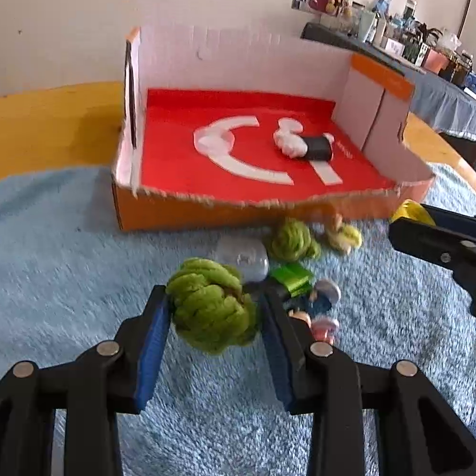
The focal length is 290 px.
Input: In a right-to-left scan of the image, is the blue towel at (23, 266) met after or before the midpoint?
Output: After
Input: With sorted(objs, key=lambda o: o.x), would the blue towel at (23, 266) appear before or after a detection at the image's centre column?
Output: Before
